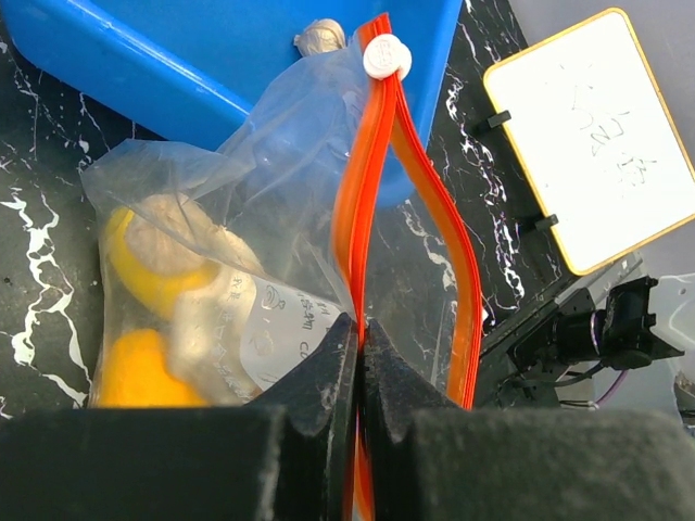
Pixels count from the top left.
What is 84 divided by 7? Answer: It's 12.
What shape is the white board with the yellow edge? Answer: It is a rectangle with rounded corners.
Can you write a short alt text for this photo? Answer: A gripper at the orange zipper of a clear plastic bag with yellow and pale items inside, on a black marbled surface beside a blue container.
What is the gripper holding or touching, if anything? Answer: The gripper's dark fingers appear to be pinching the orange zipper edge of a clear plastic bag.
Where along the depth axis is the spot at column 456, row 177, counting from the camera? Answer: 55.9 centimeters
